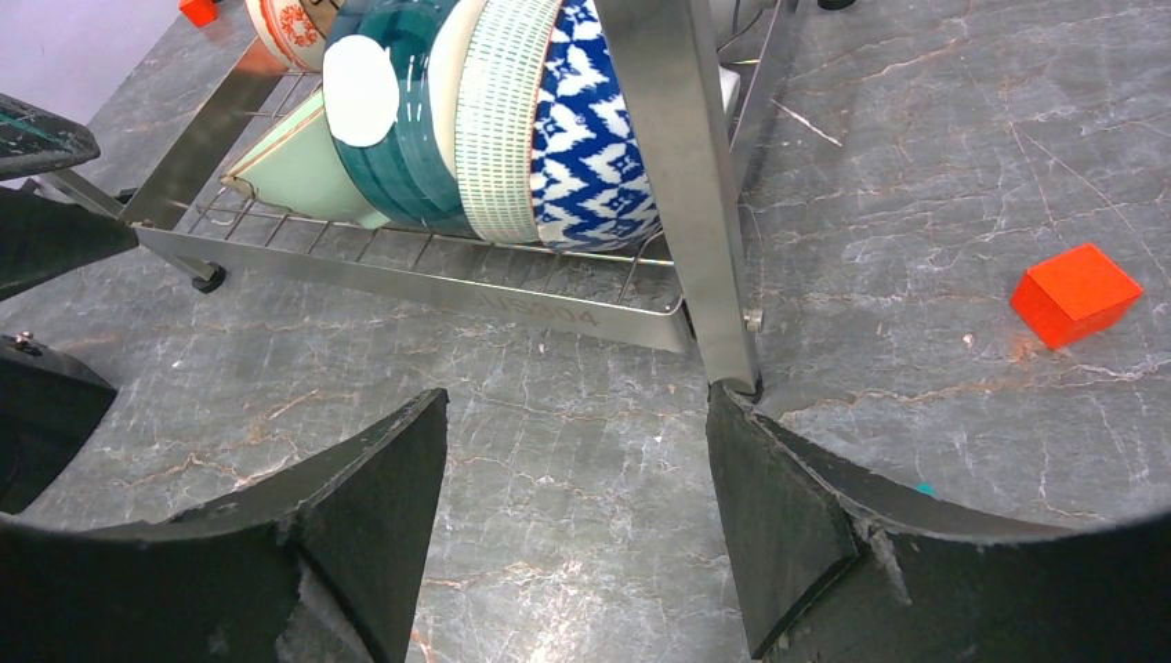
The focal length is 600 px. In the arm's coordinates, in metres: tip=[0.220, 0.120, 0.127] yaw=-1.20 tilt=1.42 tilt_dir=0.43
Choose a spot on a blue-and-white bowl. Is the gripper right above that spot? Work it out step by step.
Blue-and-white bowl: at (595, 213)
Where the gripper would land: (672, 511)
Gap right in the image ≈ -0.003 m
Gap up in the image ≈ 0.084 m
Image right, in the arm's axes = (cos(yaw), sin(yaw)) = (cos(-1.20), sin(-1.20)) = (0.362, -0.932)
Image up, in the arm's axes = (-sin(yaw), cos(yaw)) = (0.932, 0.362)
Move = gap right * image right + gap up * image up = -0.003 * (0.362, -0.932) + 0.084 * (0.932, 0.362) = (0.077, 0.033) m
New position = tip + move = (0.220, 0.120) + (0.077, 0.033) = (0.297, 0.153) m
Distance to move = sqrt(0.077^2 + 0.033^2) = 0.084 m
Lined up (within 0.02 m)? 0.084 >= 0.02, so no
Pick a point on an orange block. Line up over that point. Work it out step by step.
Orange block: at (1075, 296)
Where the gripper would land: (672, 511)
Gap right in the image ≈ 0.156 m
Gap up in the image ≈ 0.059 m
Image right, in the arm's axes = (cos(yaw), sin(yaw)) = (cos(-1.20), sin(-1.20)) = (0.362, -0.932)
Image up, in the arm's axes = (-sin(yaw), cos(yaw)) = (0.932, 0.362)
Move = gap right * image right + gap up * image up = 0.156 * (0.362, -0.932) + 0.059 * (0.932, 0.362) = (0.111, -0.124) m
New position = tip + move = (0.220, 0.120) + (0.111, -0.124) = (0.331, -0.004) m
Distance to move = sqrt(0.111^2 + (-0.124)^2) = 0.166 m
Lined up to begin with (within 0.02 m)? 0.166 >= 0.02, so no
